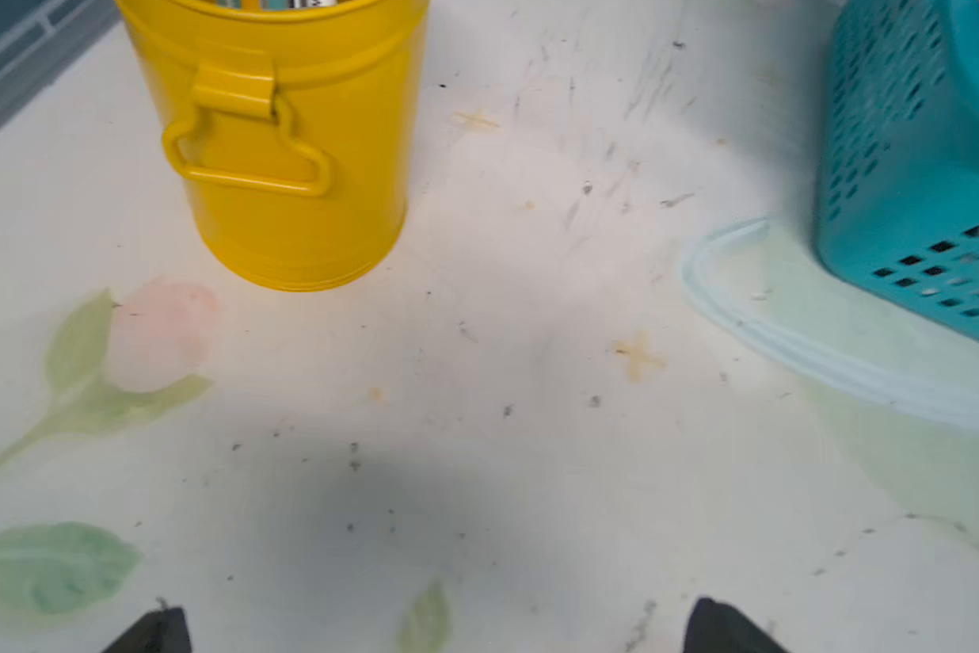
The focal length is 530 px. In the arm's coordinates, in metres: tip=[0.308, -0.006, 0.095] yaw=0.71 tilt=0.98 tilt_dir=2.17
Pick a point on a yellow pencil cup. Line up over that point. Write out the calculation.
Yellow pencil cup: pixel (281, 93)
Spot straight below the gripper: (391, 616)
Gap right in the image ~ -0.041 m
Gap up in the image ~ 0.105 m
Image right, in the arm's axes = (cos(yaw), sin(yaw)) = (cos(0.71), sin(0.71)) = (0.758, 0.652)
Image up, in the arm's axes = (-sin(yaw), cos(yaw)) = (-0.652, 0.758)
Move = gap right * image right + gap up * image up = -0.041 * (0.758, 0.652) + 0.105 * (-0.652, 0.758) = (-0.100, 0.053) m
New position = tip + move = (0.308, -0.006) + (-0.100, 0.053) = (0.208, 0.047) m
Length of the move = sqrt((-0.100)**2 + 0.053**2) = 0.113 m
Lined up before moving (within 0.02 m)? 0.113 >= 0.02, so no
